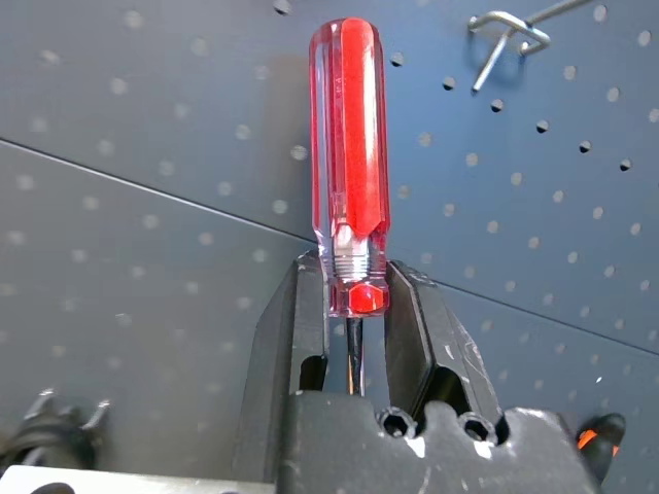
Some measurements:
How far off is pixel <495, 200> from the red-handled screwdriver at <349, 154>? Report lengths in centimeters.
approx. 12.2 cm
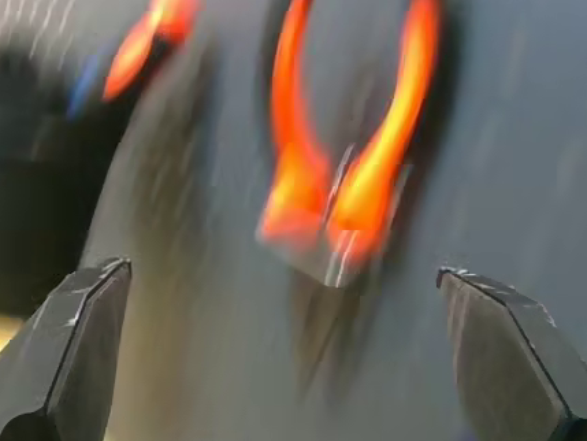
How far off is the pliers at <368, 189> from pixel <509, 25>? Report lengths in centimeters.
approx. 6.4 cm
